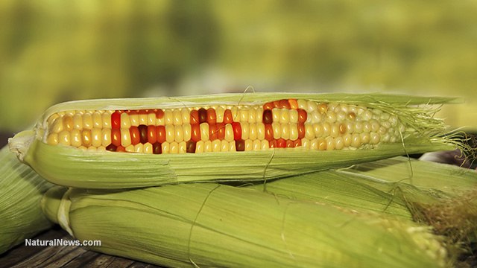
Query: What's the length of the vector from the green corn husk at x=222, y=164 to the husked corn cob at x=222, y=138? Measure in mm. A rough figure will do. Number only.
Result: 14
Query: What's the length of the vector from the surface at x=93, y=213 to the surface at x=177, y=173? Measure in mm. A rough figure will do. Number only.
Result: 51
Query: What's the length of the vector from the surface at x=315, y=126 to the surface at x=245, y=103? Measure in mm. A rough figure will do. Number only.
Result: 39
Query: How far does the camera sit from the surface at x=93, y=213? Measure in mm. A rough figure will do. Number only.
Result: 265
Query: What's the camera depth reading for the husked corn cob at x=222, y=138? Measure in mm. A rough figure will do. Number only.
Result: 262
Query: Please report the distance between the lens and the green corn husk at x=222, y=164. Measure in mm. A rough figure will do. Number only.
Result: 259
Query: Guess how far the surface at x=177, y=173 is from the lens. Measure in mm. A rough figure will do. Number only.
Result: 257
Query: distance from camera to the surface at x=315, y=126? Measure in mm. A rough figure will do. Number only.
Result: 268
